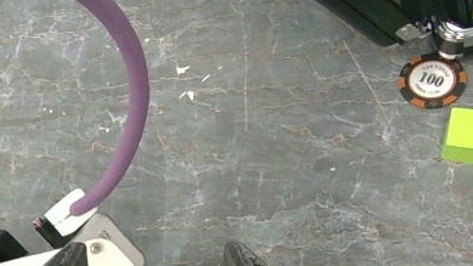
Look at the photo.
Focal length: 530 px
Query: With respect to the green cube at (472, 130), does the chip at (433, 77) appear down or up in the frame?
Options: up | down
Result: up
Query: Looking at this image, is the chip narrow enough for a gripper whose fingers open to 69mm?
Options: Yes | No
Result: Yes
